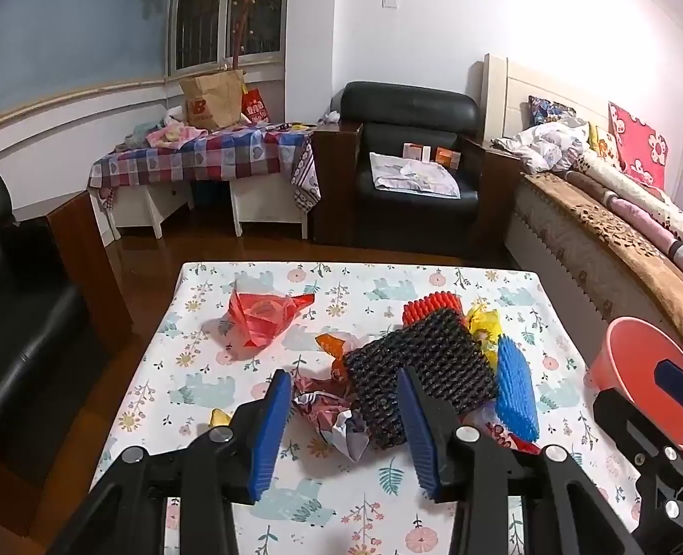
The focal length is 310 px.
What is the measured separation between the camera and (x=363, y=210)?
4.285ft

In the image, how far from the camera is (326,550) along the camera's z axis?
0.143 metres

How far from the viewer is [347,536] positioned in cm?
15.3

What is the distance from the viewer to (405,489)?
0.183 meters

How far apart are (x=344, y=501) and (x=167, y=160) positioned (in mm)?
1547

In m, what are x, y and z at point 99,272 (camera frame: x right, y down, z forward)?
(-0.732, -0.027, 0.723)

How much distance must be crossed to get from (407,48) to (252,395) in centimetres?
196.8

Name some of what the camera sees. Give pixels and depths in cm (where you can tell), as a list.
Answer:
- black armchair [413,167]: 133.5 cm
- red plastic bag [262,318]: 30.4 cm
- black foam net [423,362]
- red foam net [430,305]
- crumpled wrapper [332,412]: 19.7 cm
- checkered side table [203,157]: 124.2 cm

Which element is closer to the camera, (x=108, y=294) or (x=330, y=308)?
(x=330, y=308)

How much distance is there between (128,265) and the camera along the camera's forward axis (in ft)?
4.283

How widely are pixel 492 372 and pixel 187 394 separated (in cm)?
25.7

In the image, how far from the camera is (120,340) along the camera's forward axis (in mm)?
838

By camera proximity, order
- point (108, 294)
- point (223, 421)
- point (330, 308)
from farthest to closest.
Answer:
point (108, 294)
point (330, 308)
point (223, 421)

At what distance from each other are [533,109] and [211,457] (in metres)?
2.027

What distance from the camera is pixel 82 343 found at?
0.649 meters

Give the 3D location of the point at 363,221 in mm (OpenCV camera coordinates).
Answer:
(94, -244, 1338)

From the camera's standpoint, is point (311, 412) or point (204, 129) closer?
point (311, 412)

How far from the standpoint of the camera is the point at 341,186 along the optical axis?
49.43 inches
